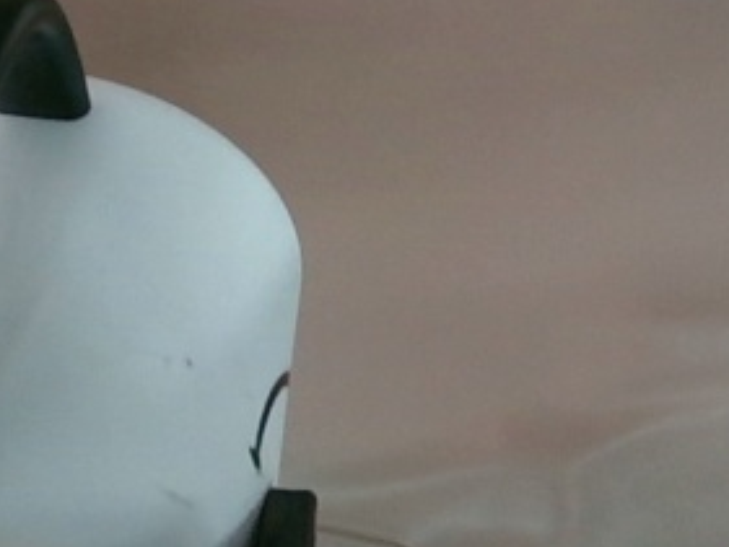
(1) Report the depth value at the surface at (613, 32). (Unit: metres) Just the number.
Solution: 0.556
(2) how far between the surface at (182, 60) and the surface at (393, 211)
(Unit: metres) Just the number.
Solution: 0.163
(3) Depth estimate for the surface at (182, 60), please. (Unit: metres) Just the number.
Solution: 0.503
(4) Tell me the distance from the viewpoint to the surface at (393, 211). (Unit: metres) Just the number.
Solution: 0.600
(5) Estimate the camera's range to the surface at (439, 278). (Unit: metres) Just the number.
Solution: 0.647
